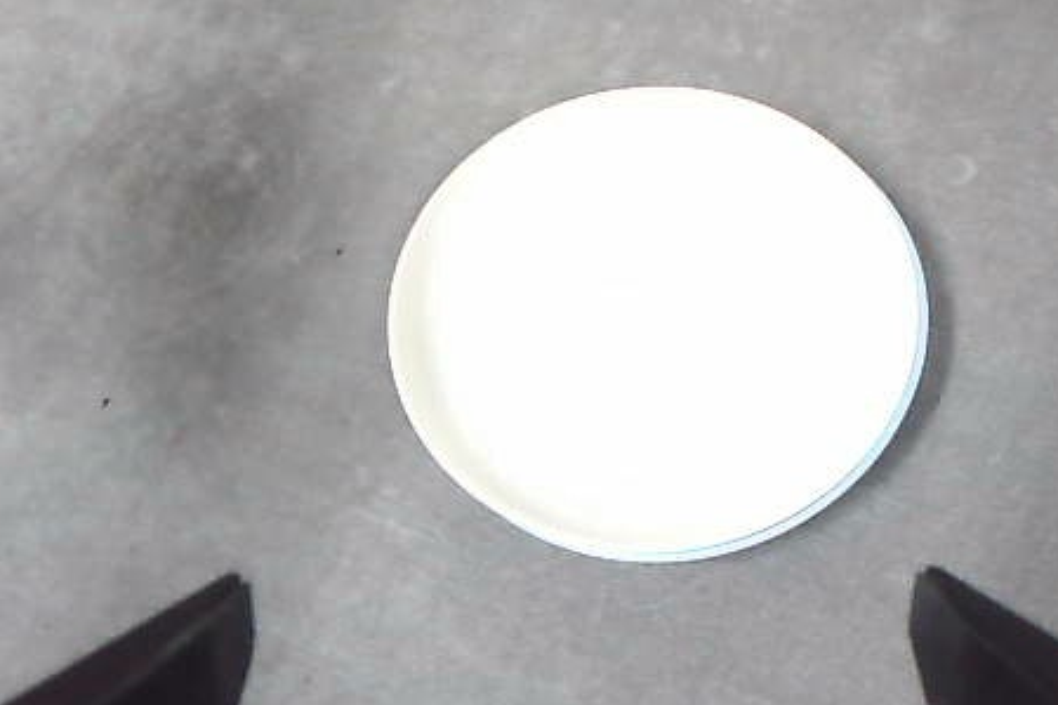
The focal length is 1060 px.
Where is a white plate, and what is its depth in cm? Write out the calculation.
Position in the image: (658, 319)
Opposite edges: (481, 500), (835, 145)
Size in pixels = √((835 - 481)² + (500 - 145)²) = 501 px
Physical size ≈ 20.1 cm
Distance from the camera = focal length × physical size / size in pixels = 1060 × 20.1 / 501 = 42.5 cm
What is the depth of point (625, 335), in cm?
43.6
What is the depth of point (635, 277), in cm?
44.7
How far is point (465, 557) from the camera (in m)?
0.409
